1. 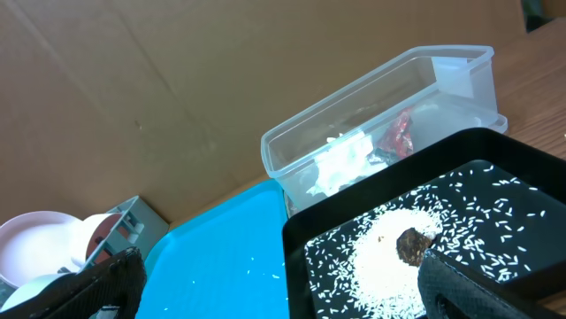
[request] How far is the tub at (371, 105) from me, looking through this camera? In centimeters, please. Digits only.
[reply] 52.1
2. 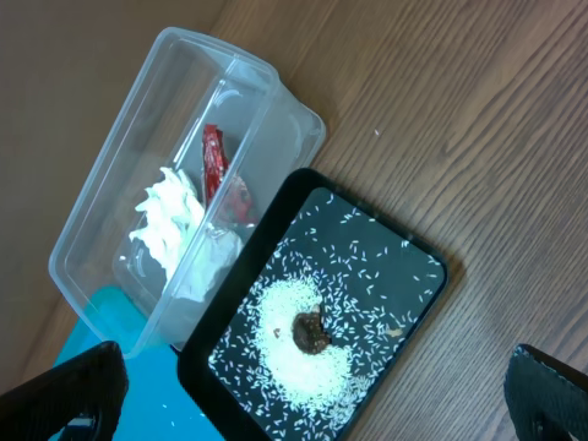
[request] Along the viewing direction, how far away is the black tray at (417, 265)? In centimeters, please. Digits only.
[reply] 36.7
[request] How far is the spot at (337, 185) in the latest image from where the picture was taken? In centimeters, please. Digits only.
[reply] 42.3
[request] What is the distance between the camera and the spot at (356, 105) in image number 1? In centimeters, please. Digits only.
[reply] 51.8
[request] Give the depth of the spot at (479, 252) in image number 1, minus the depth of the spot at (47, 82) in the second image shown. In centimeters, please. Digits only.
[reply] -20.6
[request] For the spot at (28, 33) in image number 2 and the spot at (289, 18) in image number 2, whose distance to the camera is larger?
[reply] spot at (289, 18) in image number 2
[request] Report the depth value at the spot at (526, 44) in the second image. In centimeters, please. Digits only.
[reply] 35.1
